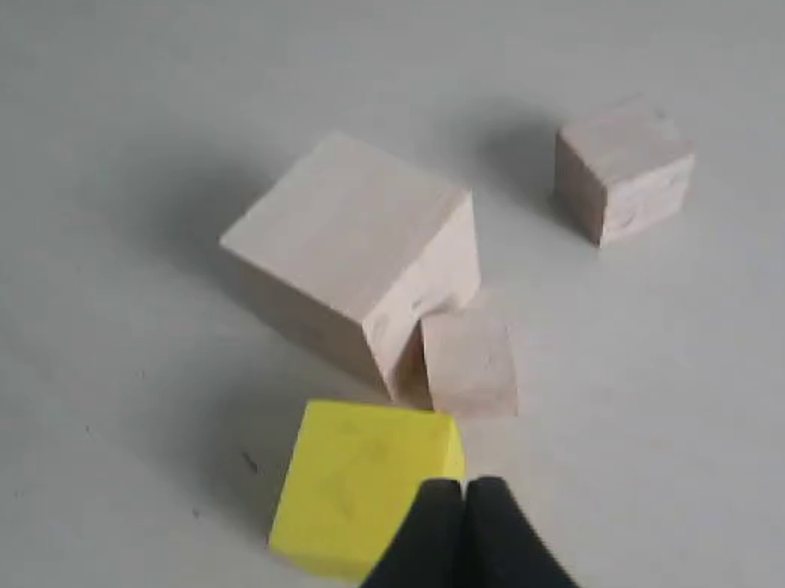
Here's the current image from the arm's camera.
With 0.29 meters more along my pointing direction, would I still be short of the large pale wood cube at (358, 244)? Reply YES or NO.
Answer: NO.
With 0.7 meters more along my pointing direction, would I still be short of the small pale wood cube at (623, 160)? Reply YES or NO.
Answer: NO.
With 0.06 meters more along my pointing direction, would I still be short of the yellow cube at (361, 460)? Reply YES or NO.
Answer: YES.
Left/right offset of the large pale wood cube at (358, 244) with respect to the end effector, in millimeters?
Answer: left 40
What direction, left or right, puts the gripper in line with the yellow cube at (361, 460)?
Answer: left
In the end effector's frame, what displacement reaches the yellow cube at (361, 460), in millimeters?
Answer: left 36, down 73, forward 148
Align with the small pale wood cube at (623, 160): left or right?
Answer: right
